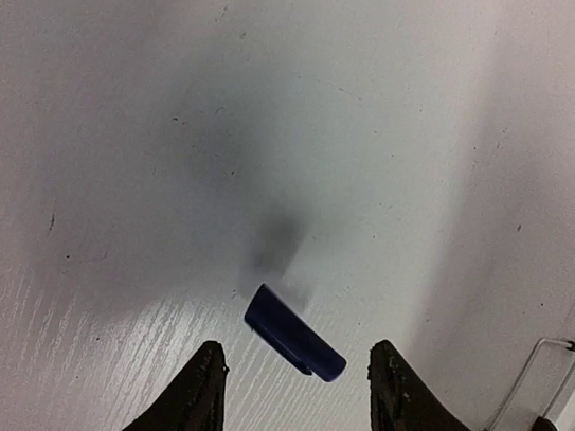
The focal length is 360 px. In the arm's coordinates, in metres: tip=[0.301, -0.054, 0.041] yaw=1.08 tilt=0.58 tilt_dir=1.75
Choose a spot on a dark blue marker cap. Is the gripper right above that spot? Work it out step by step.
Dark blue marker cap: pixel (289, 333)
Going straight down, the gripper lands at: (271, 321)
Error right in the picture ≈ 0.004 m
Error up in the picture ≈ -0.003 m
Picture right, in the arm's axes = (cos(yaw), sin(yaw)) = (cos(1.08), sin(1.08)) = (0.471, 0.882)
Picture up, in the arm's axes = (-sin(yaw), cos(yaw)) = (-0.882, 0.471)
Move = error right · picture right + error up · picture up = 0.004 · (0.471, 0.882) + (-0.003) · (-0.882, 0.471) = (0.005, 0.002) m
Target = tip + move = (0.301, -0.054) + (0.005, 0.002) = (0.306, -0.052) m
Length of the move = √(0.005² + 0.002²) = 0.005 m
Lined up (within 0.02 m)? 0.005 < 0.02, so yes
